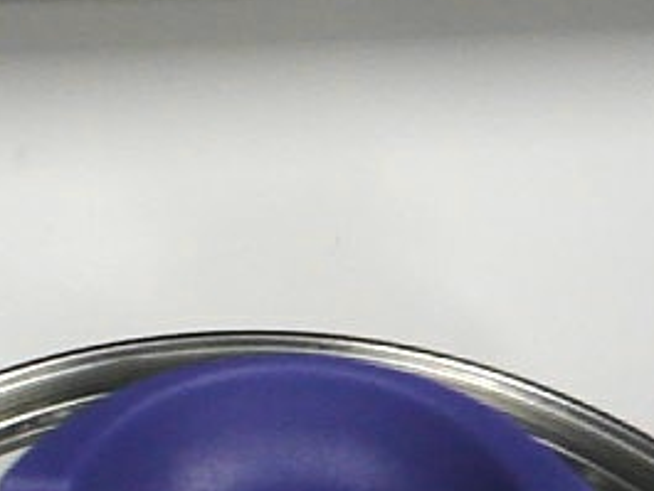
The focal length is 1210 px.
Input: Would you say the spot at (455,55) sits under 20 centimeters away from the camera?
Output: No.
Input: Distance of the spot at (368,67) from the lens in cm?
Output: 39 centimeters.
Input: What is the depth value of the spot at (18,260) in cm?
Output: 38 centimeters.
